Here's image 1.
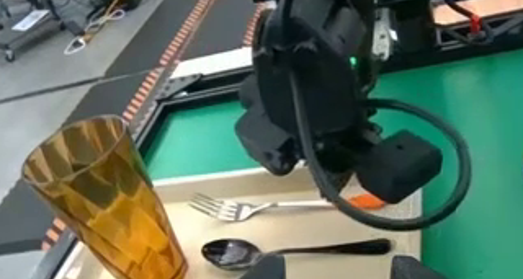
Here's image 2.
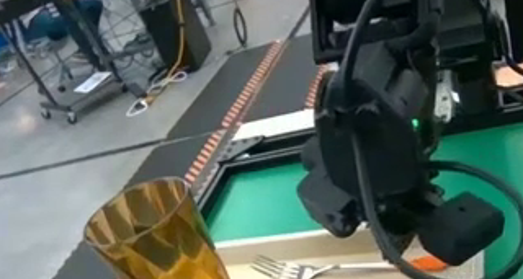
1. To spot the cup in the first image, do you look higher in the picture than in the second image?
yes
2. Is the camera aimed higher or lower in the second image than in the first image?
higher
